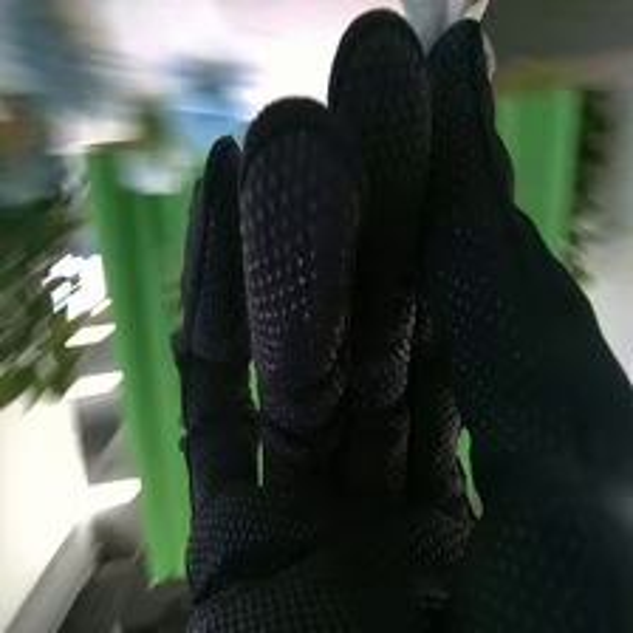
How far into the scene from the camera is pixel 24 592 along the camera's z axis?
2.517m

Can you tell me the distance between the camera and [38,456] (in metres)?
2.713

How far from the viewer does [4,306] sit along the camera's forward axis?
2.291 m

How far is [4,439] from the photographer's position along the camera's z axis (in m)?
2.438

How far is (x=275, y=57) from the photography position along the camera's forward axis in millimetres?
184

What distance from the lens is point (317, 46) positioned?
17.7 cm

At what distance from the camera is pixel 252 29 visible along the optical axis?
0.156 meters

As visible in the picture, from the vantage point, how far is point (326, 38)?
0.170 meters
